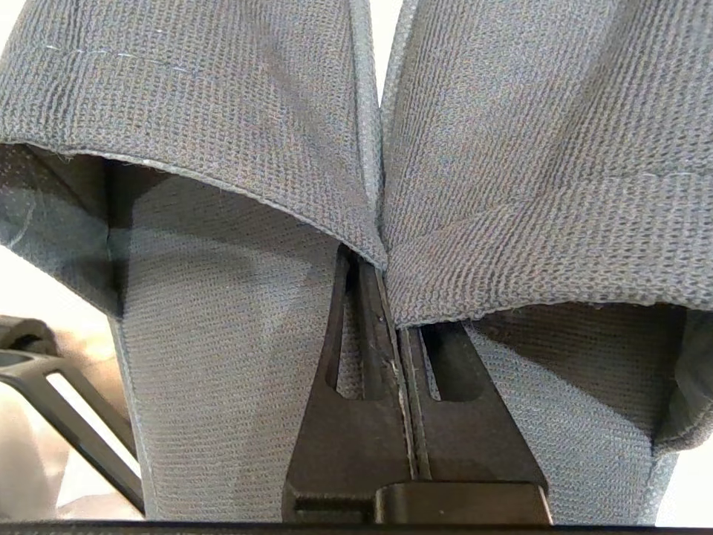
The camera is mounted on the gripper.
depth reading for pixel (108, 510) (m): 0.327
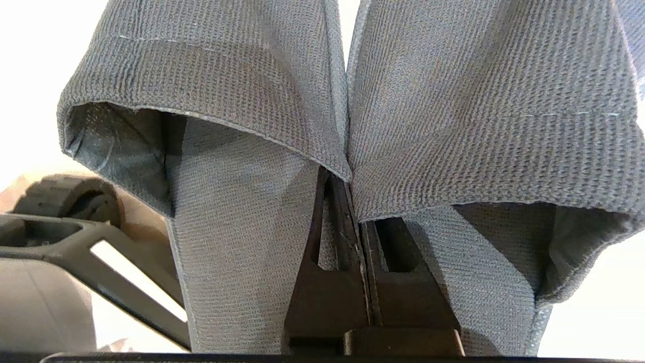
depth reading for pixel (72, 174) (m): 0.488
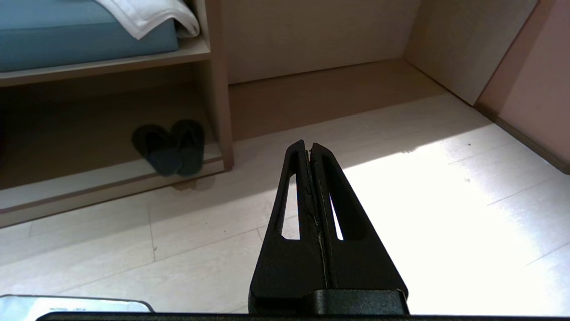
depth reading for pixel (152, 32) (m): 0.635
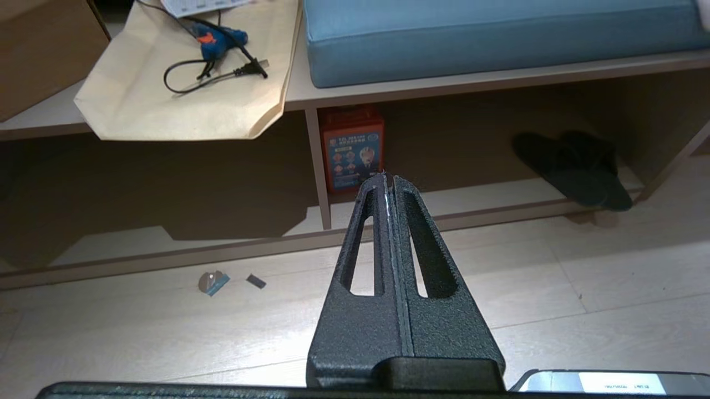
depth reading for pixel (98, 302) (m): 0.802
